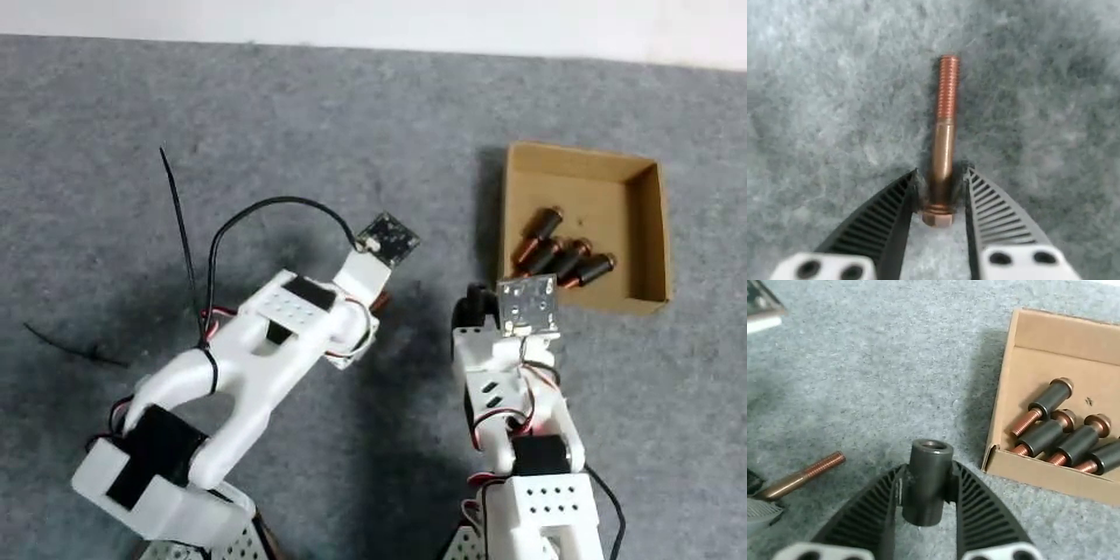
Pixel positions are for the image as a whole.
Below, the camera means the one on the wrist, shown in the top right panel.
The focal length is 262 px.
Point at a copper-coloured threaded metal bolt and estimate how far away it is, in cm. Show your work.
Pixel: (945, 129)
Edge pixels: (936, 226), (955, 55)
Size in the image = √((955 − 936)² + (226 − 55)²) = 172 px
Real size ≈ 7.3 cm
Depth = focal length × real size / size in the image = 262 × 7.3 / 172 = 11.1 cm
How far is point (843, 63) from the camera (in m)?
0.12
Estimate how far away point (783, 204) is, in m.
0.14
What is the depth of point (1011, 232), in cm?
8.4
